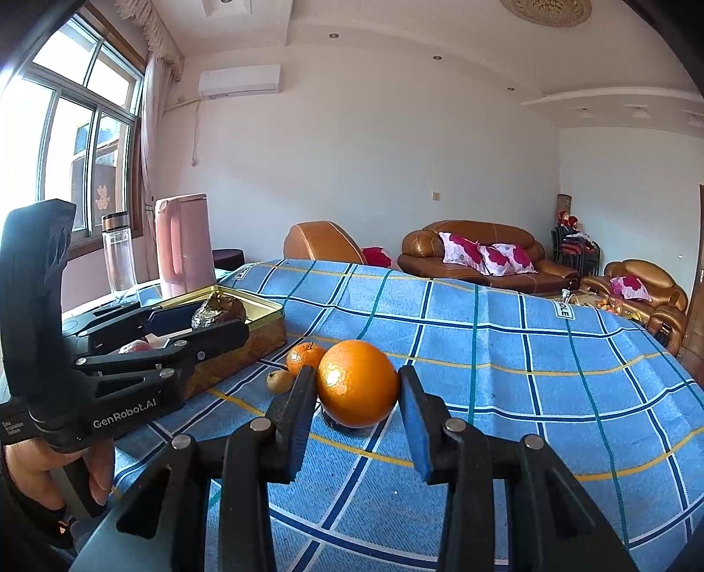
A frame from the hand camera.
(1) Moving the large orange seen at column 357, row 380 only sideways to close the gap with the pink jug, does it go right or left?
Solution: left
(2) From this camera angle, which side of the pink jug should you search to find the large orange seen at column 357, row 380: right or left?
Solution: right
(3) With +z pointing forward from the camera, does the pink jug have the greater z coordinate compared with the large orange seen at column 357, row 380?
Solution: yes
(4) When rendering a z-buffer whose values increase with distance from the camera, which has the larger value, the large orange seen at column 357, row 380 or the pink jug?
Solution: the pink jug
